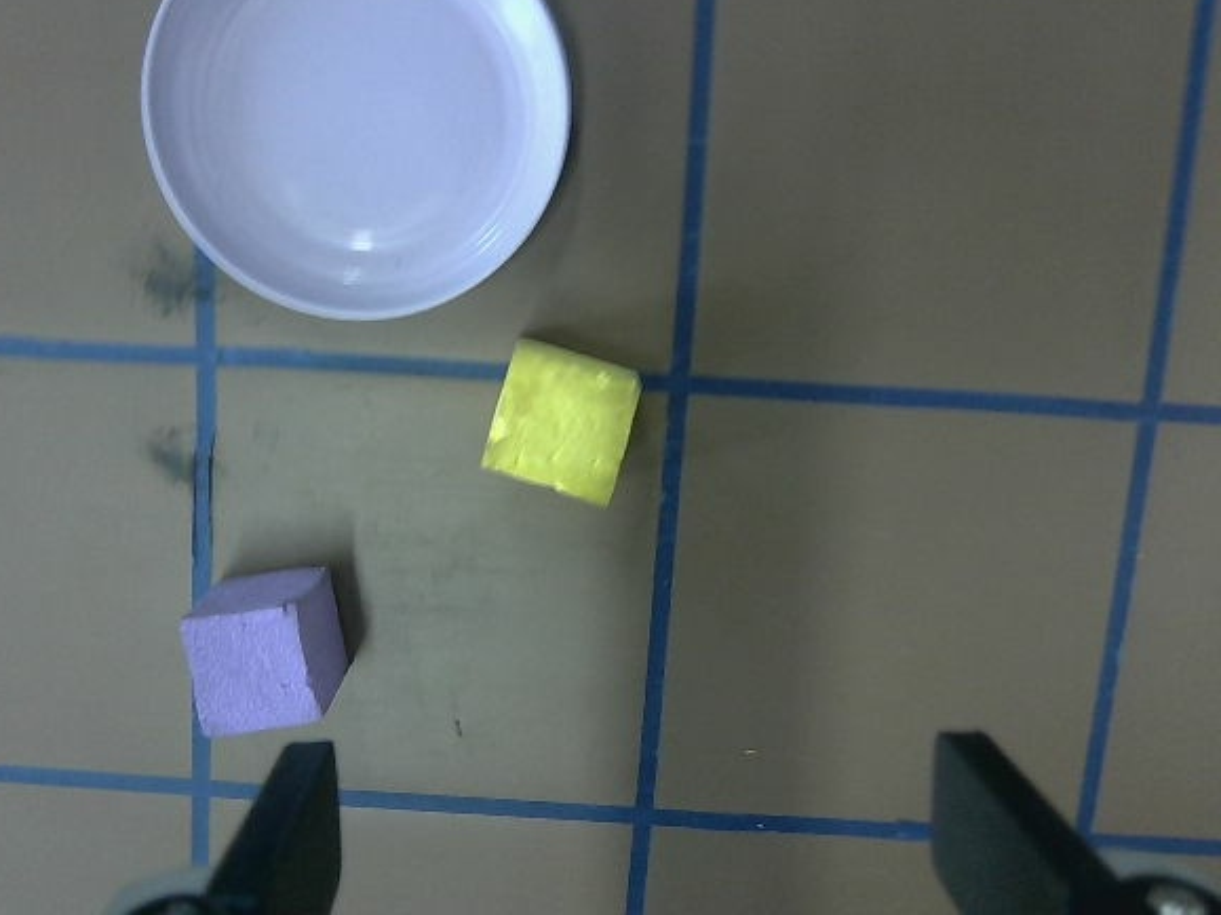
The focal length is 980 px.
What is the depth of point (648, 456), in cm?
49.8
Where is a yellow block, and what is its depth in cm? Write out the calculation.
Pixel: (561, 420)
Endpoints: (498, 401), (627, 441)
Size in the image = √((627 - 498)² + (441 - 401)²) = 135 px
Real size ≈ 6.1 cm
Distance from the camera = focal length · real size / size in the image = 980 · 6.1 / 135 = 44.3 cm
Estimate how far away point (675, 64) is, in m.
0.472
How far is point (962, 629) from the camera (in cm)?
51.0
